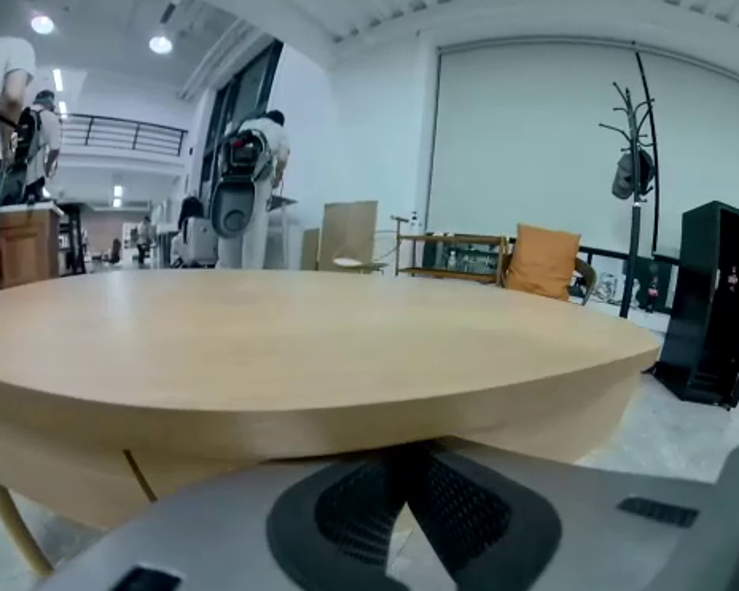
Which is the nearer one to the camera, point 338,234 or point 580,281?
point 580,281

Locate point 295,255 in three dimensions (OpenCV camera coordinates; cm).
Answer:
(-77.3, -41.7, 250.1)

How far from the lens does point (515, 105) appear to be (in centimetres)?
137.6

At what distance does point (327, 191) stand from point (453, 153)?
1181mm

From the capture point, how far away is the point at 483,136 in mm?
1556

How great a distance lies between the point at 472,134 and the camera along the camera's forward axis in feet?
5.268

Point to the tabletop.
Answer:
(295, 340)

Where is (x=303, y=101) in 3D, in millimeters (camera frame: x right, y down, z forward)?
(-806, -2221, 2379)

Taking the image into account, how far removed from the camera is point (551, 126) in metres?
1.248

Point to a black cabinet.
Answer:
[717, 297]

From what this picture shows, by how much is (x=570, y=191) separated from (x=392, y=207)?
1312 millimetres

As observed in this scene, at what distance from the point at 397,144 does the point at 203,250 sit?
1.918 metres

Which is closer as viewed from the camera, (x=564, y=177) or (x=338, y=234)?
(x=564, y=177)

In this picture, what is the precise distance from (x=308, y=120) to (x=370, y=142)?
38.97 inches

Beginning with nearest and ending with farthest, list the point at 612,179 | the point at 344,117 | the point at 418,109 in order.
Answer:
the point at 612,179 → the point at 418,109 → the point at 344,117

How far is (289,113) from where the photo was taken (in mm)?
2531

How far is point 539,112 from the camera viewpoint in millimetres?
1282

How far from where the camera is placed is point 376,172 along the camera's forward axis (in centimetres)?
191.7

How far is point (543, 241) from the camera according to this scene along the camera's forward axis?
1.180 metres
